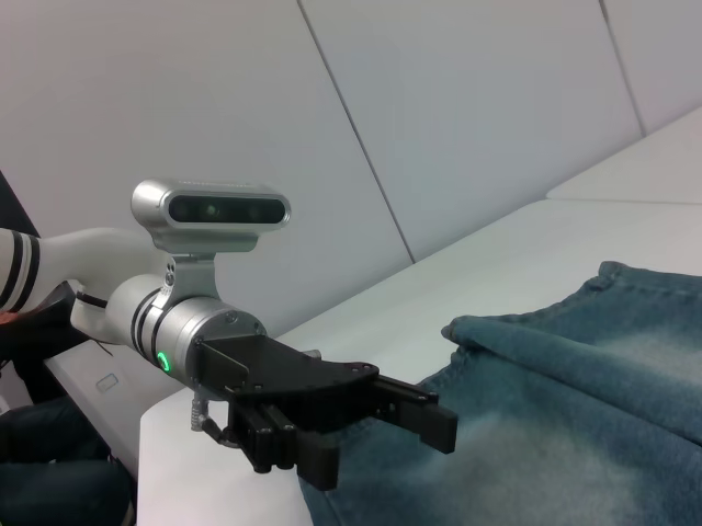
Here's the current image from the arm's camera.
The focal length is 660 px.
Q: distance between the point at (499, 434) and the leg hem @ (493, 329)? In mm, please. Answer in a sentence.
From the point at (499, 434) to the leg hem @ (493, 329) it is 105 mm.
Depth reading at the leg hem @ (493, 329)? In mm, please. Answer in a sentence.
The depth of the leg hem @ (493, 329) is 510 mm.
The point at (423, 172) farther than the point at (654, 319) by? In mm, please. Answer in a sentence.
The point at (423, 172) is more remote from the camera than the point at (654, 319) by 406 mm.
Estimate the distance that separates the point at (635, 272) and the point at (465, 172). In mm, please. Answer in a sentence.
From the point at (635, 272) to the point at (465, 172) it is 391 mm.
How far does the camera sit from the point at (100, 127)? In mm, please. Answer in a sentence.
The point at (100, 127) appears at a camera distance of 762 mm.
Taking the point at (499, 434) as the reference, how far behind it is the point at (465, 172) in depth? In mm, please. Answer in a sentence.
The camera's distance to the point at (465, 172) is greater than its distance to the point at (499, 434) by 474 mm.
